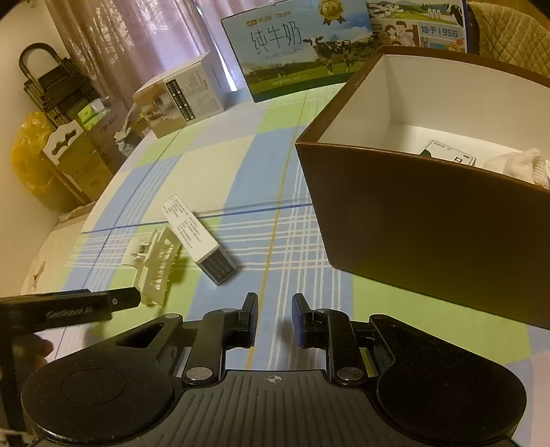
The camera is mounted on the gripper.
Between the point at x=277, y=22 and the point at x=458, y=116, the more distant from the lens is the point at x=277, y=22.
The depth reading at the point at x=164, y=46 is 43.9 inches.
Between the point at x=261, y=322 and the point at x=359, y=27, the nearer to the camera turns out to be the point at x=261, y=322.
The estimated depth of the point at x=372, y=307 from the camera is 7.0 inches.
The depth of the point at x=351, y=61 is 16.0 inches.
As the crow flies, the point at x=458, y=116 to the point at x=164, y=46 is 62.6 inches.
